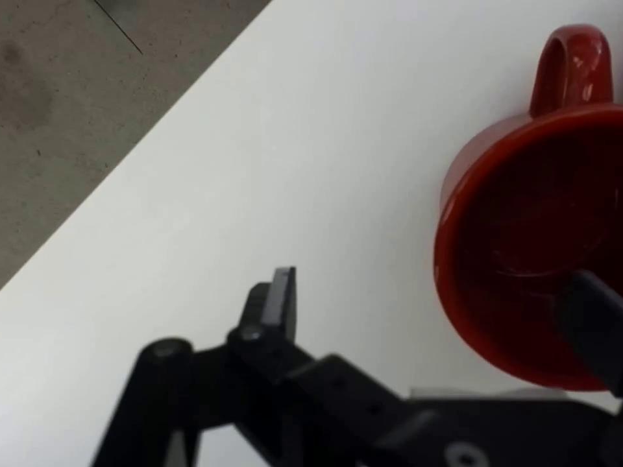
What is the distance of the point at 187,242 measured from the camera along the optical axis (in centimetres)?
26.2

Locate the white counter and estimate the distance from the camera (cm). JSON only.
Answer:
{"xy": [341, 161], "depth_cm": 23.2}

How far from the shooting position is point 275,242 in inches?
9.89

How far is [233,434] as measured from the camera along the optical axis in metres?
0.29

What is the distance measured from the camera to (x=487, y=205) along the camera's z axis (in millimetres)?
218

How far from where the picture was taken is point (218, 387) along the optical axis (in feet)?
0.36

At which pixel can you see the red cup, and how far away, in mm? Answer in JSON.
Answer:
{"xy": [587, 214], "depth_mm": 211}

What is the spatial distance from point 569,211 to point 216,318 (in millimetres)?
191

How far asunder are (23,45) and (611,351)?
140.0 centimetres

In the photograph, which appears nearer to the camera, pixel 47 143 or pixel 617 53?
pixel 617 53

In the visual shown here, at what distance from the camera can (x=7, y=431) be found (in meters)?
0.33

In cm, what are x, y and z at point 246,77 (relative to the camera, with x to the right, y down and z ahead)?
(-3.1, -7.5, 23.0)

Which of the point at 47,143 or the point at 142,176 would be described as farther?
the point at 47,143

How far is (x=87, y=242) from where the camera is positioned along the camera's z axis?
0.902ft

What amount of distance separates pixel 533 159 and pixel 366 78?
0.277ft

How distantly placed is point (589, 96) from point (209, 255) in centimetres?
19.1

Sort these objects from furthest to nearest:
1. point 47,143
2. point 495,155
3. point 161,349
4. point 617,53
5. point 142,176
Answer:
point 47,143 > point 142,176 > point 617,53 > point 495,155 > point 161,349

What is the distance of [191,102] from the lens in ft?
0.79

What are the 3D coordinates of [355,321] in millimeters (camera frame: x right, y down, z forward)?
(24, 47, 254)
